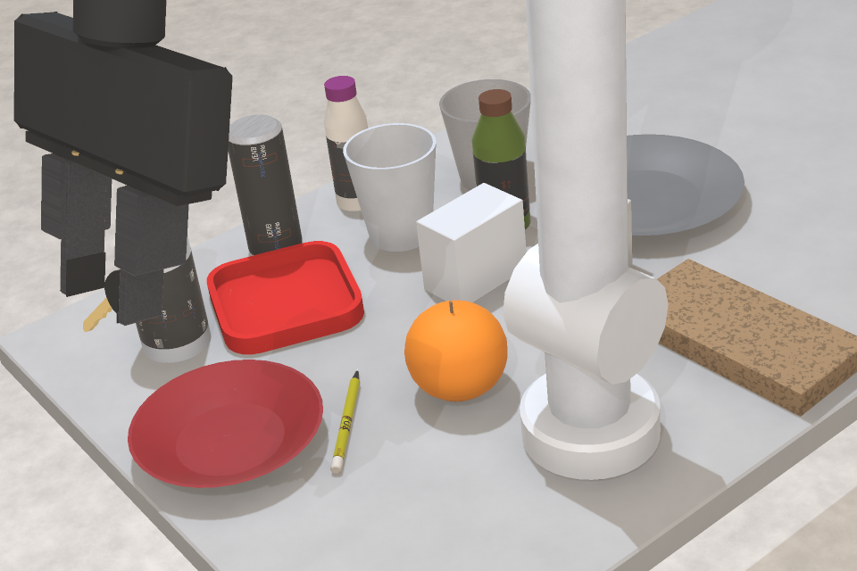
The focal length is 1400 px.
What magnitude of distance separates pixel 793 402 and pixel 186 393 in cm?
49.0

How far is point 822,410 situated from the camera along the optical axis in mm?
1087

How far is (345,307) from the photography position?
4.139 ft

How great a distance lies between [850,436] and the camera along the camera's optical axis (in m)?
2.36

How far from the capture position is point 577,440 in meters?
1.03

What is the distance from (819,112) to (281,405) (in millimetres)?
685

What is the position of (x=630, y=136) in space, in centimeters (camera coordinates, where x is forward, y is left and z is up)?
(142.7, -20.6, 15.2)

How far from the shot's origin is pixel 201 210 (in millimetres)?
3195

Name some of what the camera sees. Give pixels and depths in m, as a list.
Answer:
- box [754, 338]: 1.132 m

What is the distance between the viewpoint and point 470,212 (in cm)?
123.7

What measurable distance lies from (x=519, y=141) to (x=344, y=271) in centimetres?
20.1

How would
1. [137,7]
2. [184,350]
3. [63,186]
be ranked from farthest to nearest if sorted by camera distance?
[184,350] > [63,186] > [137,7]

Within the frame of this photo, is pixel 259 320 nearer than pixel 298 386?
No

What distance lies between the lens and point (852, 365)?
111.1 cm

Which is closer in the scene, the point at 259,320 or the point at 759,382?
the point at 759,382

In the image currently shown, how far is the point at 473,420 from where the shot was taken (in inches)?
44.06

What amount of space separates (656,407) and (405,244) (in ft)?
1.17

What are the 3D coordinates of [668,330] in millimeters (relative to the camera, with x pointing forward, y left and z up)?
(1159, -199, -37)
